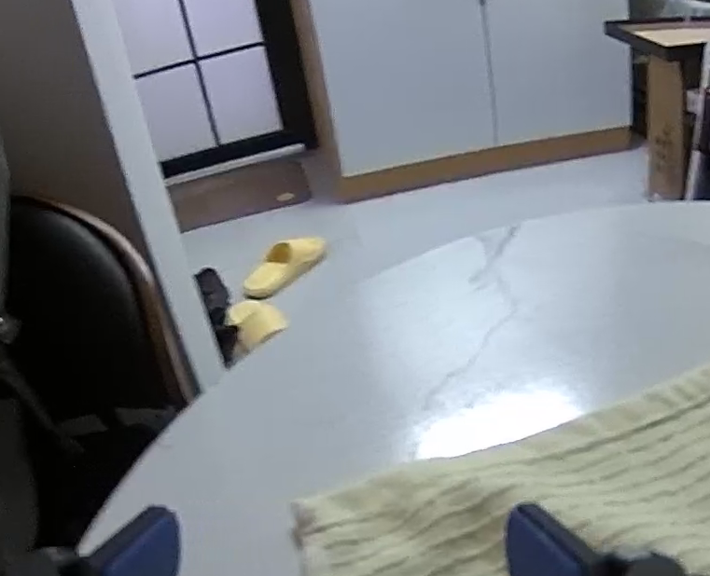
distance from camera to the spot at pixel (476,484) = 0.236 metres
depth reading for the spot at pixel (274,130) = 2.472 metres
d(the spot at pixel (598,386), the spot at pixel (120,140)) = 0.569 metres
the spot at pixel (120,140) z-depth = 0.680 metres
